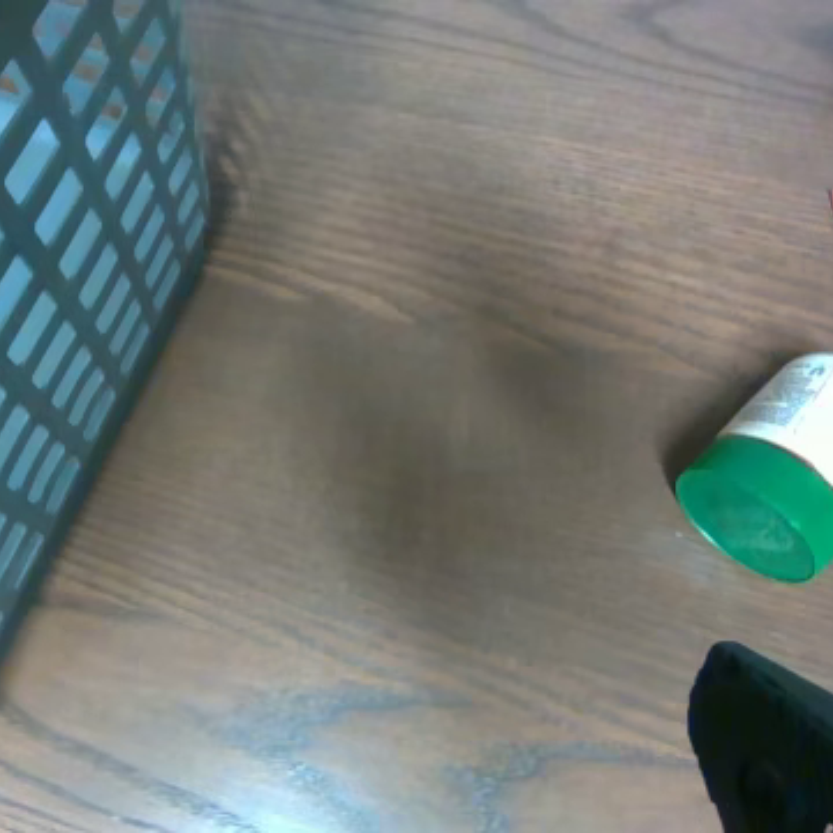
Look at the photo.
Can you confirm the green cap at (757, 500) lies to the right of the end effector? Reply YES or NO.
YES
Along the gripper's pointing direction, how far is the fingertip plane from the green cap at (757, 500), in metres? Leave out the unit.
0.186
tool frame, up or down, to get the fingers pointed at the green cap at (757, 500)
down
